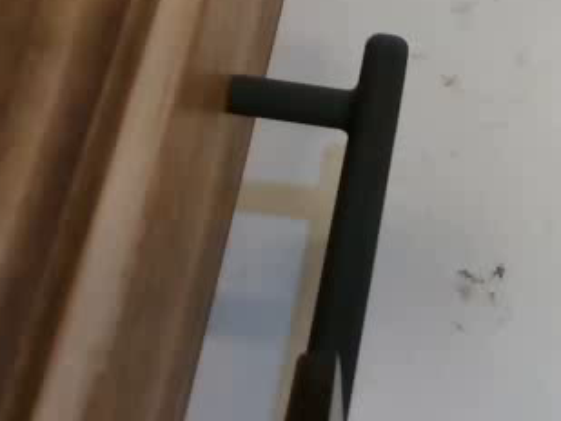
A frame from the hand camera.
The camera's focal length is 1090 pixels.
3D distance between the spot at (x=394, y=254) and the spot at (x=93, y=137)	15.6 cm
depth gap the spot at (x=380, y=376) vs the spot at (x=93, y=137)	10.5 cm
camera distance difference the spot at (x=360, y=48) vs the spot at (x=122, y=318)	17.4 cm
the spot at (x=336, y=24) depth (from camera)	44.5 cm
